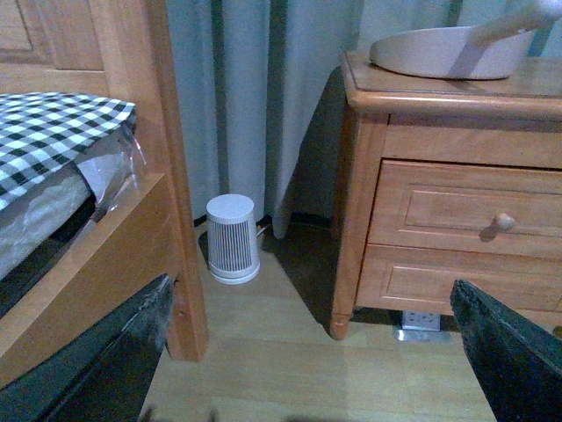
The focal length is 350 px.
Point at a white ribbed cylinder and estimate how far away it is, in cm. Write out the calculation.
Position in the image: (233, 238)
Endpoints: (228, 193), (236, 284)
Apparent size = sqrt((236 - 228)^2 + (284 - 193)^2) = 91 px
Actual size ≈ 22.6 cm
Depth = focal length * actual size / apparent size = 350 * 22.6 / 91 = 86.9 cm
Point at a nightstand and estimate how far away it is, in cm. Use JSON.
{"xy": [421, 202], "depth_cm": 49.1}
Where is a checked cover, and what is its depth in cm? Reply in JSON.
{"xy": [52, 131], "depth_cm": 29.4}
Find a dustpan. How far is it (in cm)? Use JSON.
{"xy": [448, 53], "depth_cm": 46.0}
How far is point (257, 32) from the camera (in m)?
0.705
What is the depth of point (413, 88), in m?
0.425
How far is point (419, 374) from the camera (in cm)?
65.8
